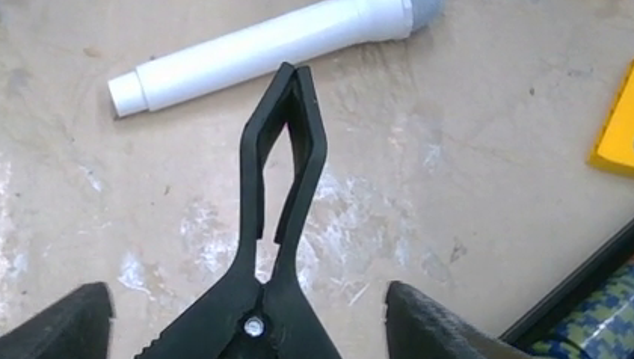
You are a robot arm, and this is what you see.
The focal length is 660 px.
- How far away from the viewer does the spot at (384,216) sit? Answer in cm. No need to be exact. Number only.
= 43
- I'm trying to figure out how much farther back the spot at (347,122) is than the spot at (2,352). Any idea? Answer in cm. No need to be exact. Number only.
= 35
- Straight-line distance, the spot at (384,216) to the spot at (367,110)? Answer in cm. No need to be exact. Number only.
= 8
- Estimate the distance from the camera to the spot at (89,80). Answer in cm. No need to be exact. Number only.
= 44
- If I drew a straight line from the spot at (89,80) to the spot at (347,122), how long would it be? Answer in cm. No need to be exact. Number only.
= 18
